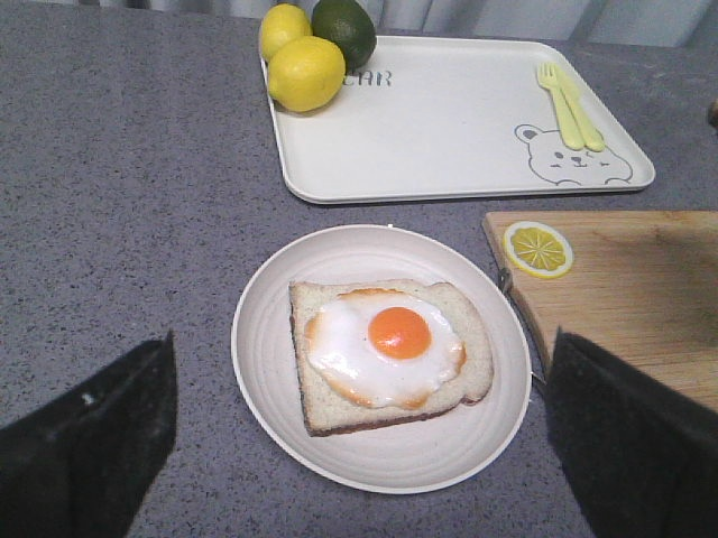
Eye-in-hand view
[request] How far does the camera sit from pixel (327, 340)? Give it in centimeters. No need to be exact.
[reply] approx. 36 cm
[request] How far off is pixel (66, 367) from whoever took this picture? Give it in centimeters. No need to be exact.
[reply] approx. 34 cm
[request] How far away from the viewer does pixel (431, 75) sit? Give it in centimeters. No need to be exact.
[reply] approx. 63 cm
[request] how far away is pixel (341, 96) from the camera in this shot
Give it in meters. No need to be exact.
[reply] approx. 0.58 m
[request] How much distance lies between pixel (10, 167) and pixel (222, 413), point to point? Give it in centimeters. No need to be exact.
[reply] approx. 28 cm
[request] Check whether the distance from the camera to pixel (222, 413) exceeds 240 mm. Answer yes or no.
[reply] yes
